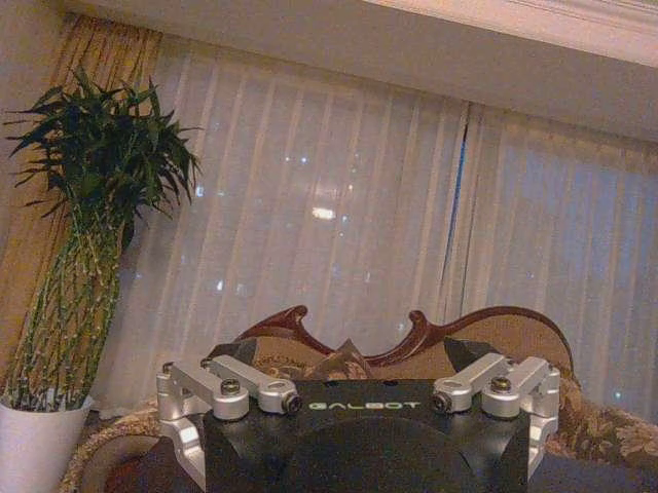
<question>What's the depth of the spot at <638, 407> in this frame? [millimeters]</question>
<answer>2616</answer>
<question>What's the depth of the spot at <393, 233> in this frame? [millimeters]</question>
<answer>2622</answer>
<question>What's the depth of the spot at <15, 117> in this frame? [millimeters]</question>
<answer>2226</answer>
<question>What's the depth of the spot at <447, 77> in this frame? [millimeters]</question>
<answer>2313</answer>
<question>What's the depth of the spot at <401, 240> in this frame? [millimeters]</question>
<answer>2622</answer>
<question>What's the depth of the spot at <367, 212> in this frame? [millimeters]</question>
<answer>2619</answer>
